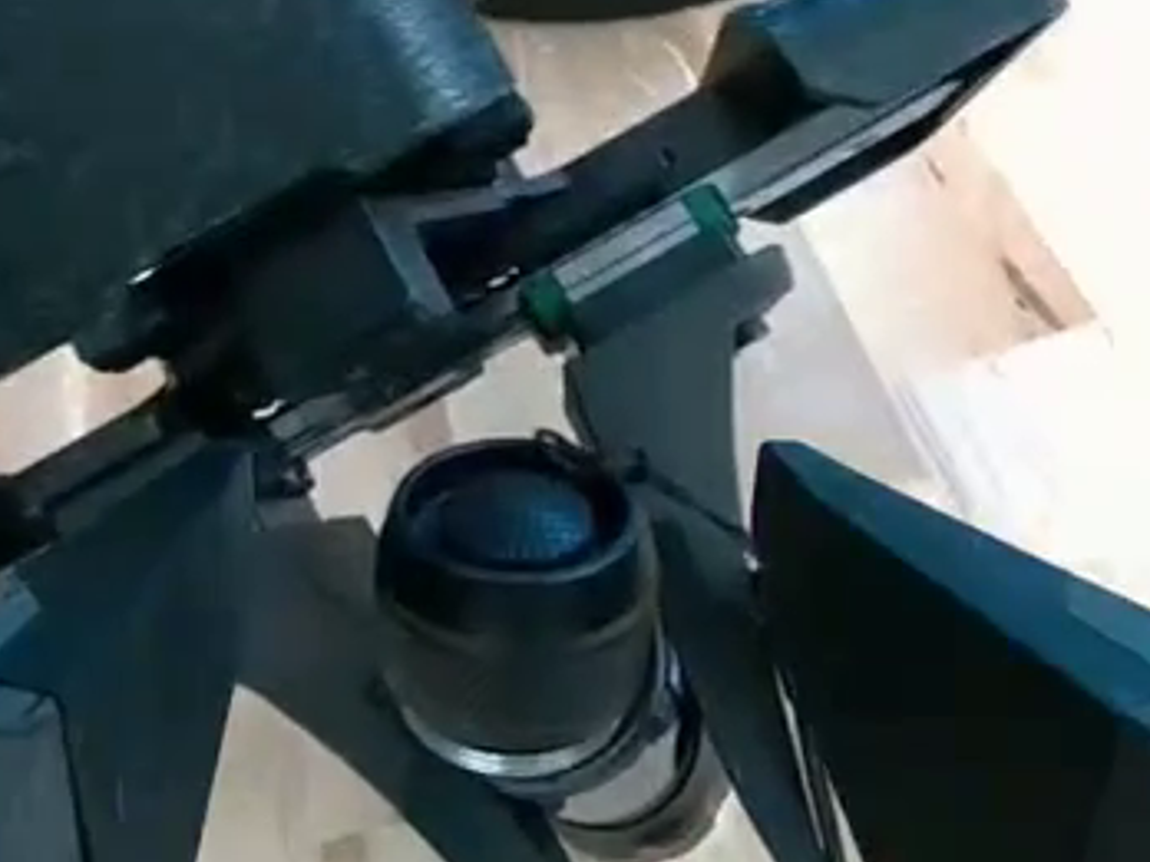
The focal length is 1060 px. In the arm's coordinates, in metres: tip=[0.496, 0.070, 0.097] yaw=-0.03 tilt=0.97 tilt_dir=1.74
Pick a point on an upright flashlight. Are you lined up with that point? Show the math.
Upright flashlight: at (527, 606)
Going straight down, the gripper lands at: (544, 535)
Error right in the image ≈ -0.003 m
Error up in the image ≈ -0.008 m
Image right, in the arm's axes = (cos(yaw), sin(yaw)) = (cos(-0.03), sin(-0.03)) = (1.000, -0.030)
Image up, in the arm's axes = (-sin(yaw), cos(yaw)) = (0.030, 1.000)
Move = error right × image right + error up × image up = -0.003 × (1.000, -0.030) + (-0.008) × (0.030, 1.000) = (-0.003, -0.008) m
New position = tip + move = (0.496, 0.070) + (-0.003, -0.008) = (0.493, 0.062) m
Distance to move = √((-0.003)² + (-0.008)²) = 0.009 m
Lined up (within 0.02 m)? 0.009 < 0.02, so yes
